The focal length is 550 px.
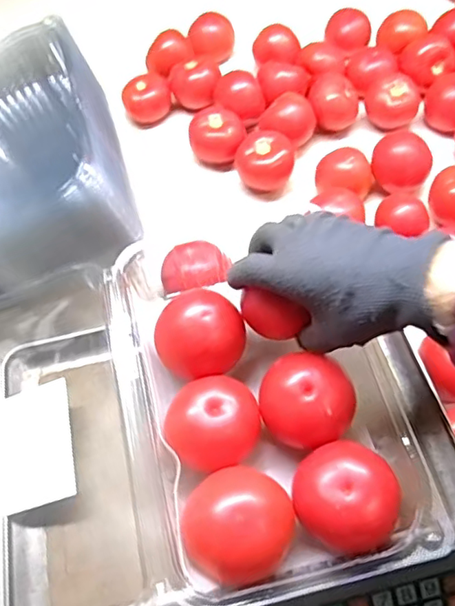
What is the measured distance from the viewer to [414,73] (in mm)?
762

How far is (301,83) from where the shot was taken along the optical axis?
75.4 cm

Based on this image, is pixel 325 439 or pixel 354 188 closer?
pixel 325 439

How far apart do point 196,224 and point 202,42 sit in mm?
318

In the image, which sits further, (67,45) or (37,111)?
(37,111)

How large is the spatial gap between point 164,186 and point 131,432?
1.464 feet

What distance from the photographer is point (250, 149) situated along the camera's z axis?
68.3 cm

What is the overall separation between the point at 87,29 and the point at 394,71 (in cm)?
59.1

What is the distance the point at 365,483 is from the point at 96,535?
19.7 cm

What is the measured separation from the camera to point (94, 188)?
0.493 meters

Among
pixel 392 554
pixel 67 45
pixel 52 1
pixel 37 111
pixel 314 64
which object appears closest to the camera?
pixel 392 554

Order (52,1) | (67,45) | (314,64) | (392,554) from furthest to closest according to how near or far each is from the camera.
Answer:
(52,1)
(314,64)
(67,45)
(392,554)

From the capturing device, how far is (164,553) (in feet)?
1.123

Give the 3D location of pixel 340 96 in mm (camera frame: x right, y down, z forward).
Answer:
(148, -270, 723)

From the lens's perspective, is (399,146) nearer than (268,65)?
Yes

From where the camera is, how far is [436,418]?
0.419 metres

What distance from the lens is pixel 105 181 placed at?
50.4 centimetres

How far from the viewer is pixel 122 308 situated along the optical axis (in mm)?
416

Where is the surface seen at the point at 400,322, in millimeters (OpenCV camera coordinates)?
(108, 12, 342)

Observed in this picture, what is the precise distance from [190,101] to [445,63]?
35.5 centimetres

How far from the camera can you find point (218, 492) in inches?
14.17

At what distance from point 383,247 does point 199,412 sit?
164 mm

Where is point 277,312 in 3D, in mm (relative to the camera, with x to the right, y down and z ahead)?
(36, 7, 399)
